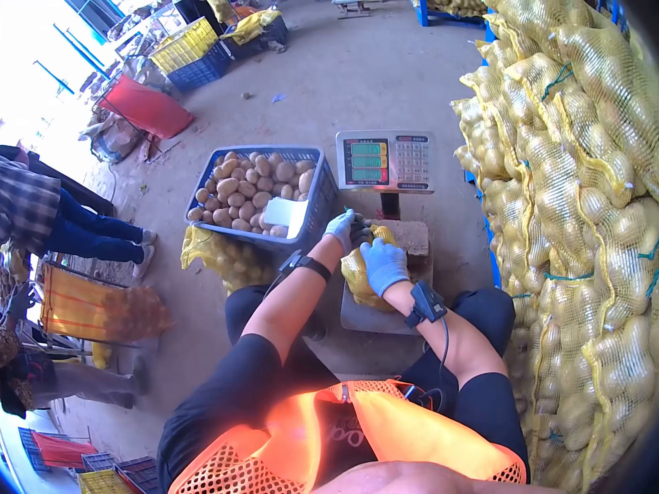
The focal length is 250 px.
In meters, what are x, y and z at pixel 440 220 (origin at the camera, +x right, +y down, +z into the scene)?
(0.428, -0.099, 0.908)

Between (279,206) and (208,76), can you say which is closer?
(279,206)

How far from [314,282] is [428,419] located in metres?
0.310

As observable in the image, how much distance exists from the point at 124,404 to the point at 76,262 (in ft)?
4.891

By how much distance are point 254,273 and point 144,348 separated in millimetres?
839

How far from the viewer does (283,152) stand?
0.865m

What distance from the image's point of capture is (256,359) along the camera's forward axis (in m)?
0.310

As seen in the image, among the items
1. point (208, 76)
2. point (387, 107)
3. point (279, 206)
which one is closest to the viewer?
point (279, 206)

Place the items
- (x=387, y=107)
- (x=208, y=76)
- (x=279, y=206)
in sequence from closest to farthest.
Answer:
1. (x=279, y=206)
2. (x=387, y=107)
3. (x=208, y=76)

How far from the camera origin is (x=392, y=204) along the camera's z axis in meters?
0.819

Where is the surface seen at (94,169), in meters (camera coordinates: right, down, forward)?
(-2.818, -0.920, 1.953)

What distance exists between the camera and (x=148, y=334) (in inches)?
38.71

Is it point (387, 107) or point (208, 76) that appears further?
point (208, 76)

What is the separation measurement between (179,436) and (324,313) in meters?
0.758

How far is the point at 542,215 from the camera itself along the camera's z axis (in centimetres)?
33.3

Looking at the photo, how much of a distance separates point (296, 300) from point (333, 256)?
134 mm

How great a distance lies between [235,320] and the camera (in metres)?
0.492

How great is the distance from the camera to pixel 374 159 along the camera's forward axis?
1.996 ft

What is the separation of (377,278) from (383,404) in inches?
9.86

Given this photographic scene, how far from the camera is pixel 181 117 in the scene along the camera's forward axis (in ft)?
4.880

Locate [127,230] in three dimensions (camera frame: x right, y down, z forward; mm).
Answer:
(-1157, -85, 1112)

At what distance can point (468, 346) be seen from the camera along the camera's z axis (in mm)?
345
